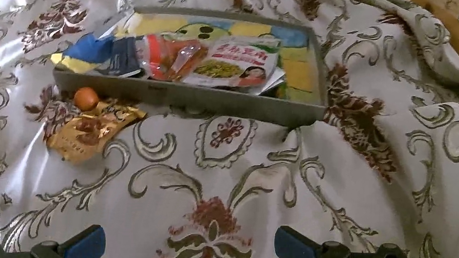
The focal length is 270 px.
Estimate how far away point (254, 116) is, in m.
0.269
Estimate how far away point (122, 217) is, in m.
0.208
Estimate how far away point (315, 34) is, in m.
0.358
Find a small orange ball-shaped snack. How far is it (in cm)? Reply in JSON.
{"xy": [86, 98], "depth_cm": 29.3}
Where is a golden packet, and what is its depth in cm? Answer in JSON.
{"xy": [89, 134], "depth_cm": 25.1}
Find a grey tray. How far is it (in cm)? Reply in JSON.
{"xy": [187, 98], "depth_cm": 27.9}
